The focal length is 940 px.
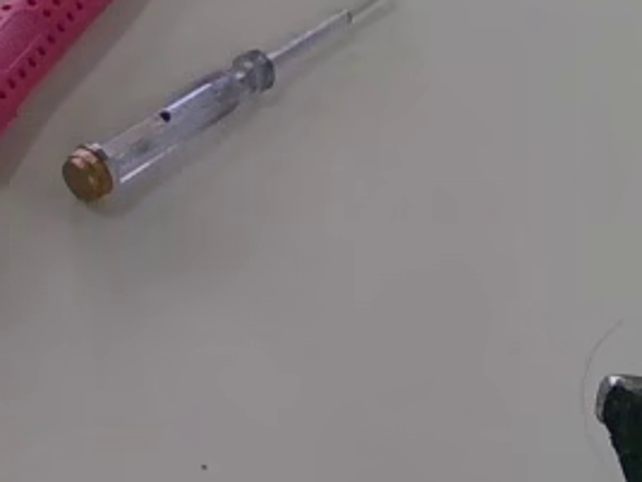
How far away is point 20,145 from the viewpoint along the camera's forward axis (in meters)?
0.231

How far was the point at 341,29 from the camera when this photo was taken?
293mm

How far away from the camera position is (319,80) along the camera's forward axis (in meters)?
0.279

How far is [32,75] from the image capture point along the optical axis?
0.771 feet

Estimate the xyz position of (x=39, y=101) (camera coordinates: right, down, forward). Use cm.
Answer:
(-7.2, -3.6, 23.9)

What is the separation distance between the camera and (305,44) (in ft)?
0.934

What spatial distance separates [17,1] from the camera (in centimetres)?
23.8

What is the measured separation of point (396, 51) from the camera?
11.73 inches

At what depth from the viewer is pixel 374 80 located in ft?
0.946

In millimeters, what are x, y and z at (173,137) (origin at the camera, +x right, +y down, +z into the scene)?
(-39, -27, 248)

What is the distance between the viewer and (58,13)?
245 millimetres
